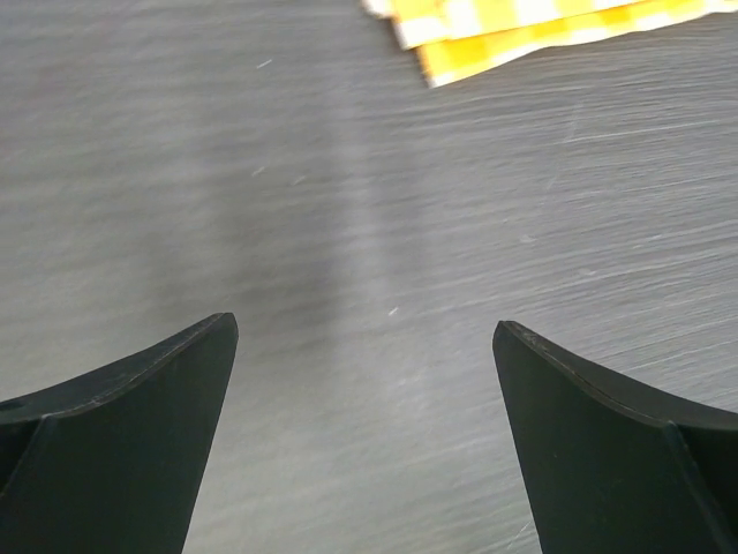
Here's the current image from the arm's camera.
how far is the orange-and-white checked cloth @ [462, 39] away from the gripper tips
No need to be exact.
0.19 meters
